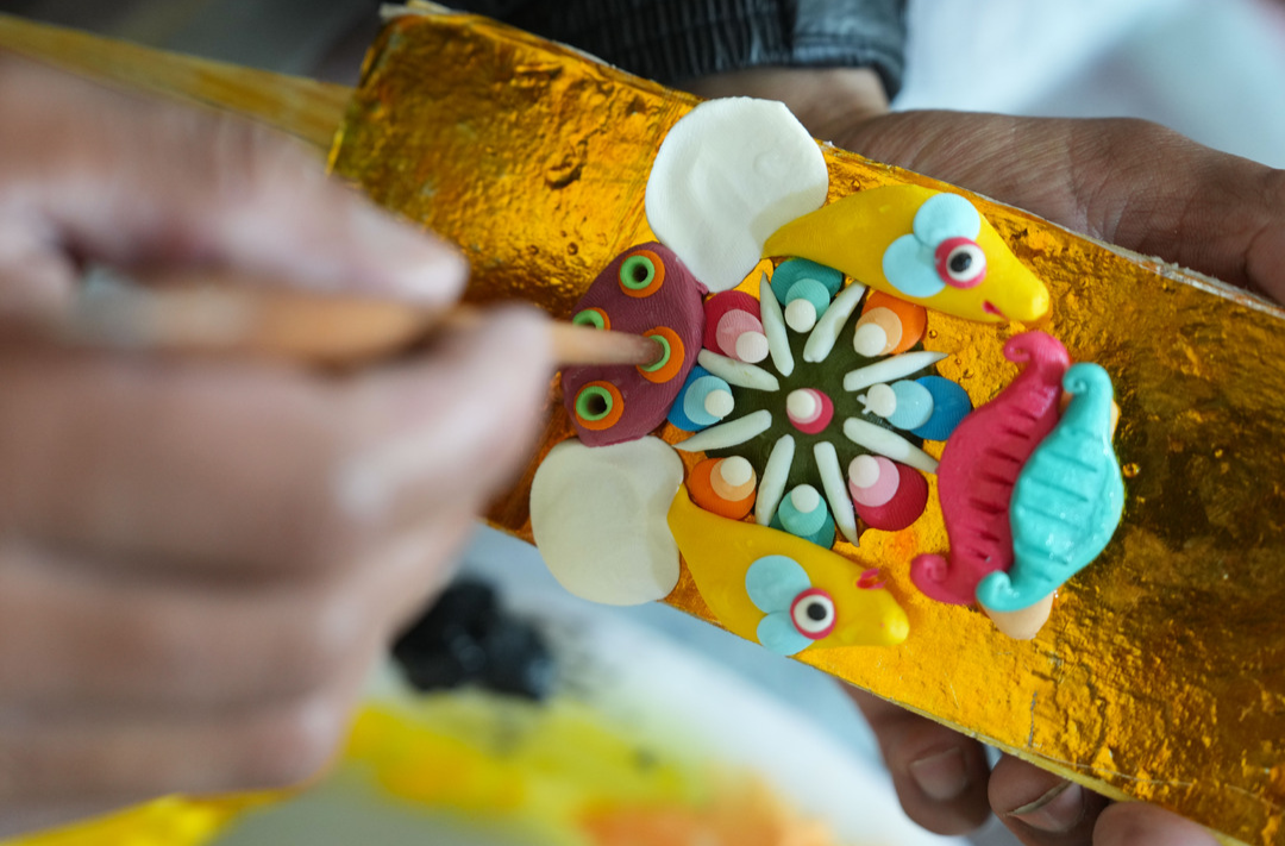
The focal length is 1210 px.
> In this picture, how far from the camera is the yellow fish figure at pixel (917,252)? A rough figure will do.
Roughly 0.19 m.
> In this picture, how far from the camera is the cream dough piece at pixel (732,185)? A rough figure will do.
Roughly 0.20 m.
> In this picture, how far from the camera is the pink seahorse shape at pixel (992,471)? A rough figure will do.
Roughly 0.18 m.
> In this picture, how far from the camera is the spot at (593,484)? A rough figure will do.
Roughly 0.20 m.
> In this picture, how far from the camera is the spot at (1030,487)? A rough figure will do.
Roughly 0.18 m.
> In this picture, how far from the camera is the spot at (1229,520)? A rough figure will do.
Roughly 0.19 m.
